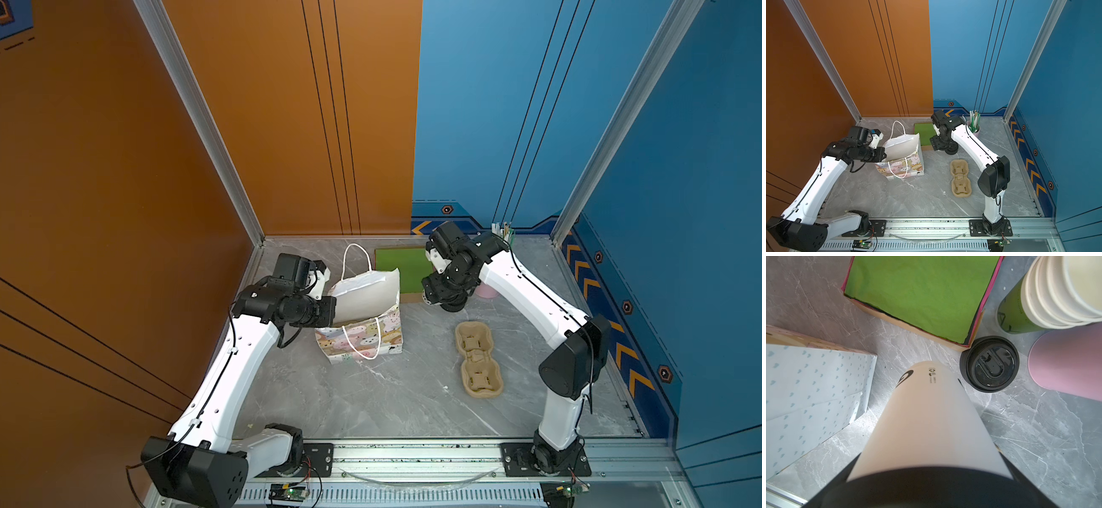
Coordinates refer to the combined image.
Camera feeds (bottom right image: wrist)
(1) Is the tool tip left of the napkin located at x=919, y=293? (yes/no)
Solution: no
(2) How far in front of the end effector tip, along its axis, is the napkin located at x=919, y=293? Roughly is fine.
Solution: 19cm
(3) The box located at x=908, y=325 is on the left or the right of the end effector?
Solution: left
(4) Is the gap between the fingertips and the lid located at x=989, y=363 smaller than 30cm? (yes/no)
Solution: yes
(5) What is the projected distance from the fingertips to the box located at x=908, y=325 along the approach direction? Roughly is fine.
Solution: 17cm
